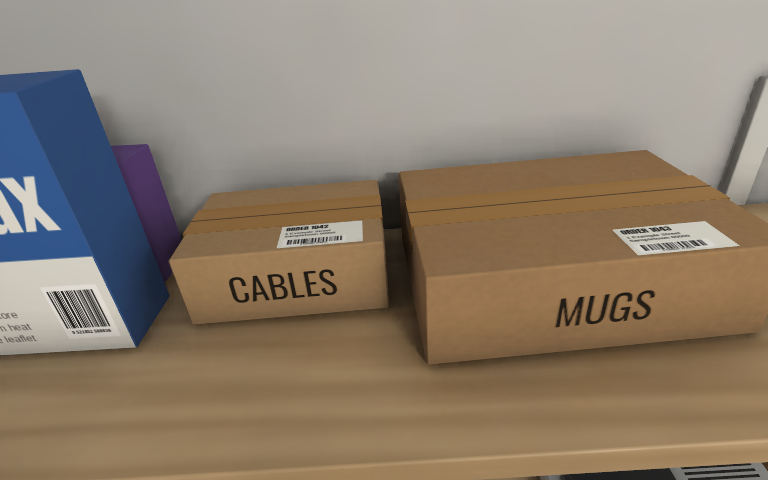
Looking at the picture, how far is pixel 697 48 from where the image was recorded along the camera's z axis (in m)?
0.378

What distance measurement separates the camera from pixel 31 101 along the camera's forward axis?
0.241 meters

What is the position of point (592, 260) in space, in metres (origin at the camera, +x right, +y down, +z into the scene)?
(0.120, 0.012, 0.259)

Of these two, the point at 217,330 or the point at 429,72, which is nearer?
the point at 217,330

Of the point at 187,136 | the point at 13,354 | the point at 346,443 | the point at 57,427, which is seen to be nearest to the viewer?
the point at 346,443

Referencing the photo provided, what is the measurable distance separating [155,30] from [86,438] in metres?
0.301

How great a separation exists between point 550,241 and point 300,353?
18.0 cm

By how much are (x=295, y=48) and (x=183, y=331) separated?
24.1 centimetres

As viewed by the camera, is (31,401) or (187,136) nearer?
(31,401)

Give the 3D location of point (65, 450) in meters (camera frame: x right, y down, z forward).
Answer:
(-0.180, 0.119, 0.255)

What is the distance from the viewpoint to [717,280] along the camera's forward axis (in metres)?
0.269

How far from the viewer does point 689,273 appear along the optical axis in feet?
0.869

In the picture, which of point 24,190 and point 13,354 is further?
point 13,354

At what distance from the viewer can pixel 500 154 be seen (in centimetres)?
42.3

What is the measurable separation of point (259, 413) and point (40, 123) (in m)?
0.203

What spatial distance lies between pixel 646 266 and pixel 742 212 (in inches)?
3.70

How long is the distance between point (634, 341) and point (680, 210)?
0.093m

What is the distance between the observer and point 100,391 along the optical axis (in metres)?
0.291

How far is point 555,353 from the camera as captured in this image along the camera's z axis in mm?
293

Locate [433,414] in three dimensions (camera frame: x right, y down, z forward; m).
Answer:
(0.028, 0.100, 0.259)

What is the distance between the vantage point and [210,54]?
14.65 inches

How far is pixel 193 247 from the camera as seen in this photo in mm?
321

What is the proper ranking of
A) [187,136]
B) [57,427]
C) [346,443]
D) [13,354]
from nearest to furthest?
1. [346,443]
2. [57,427]
3. [13,354]
4. [187,136]
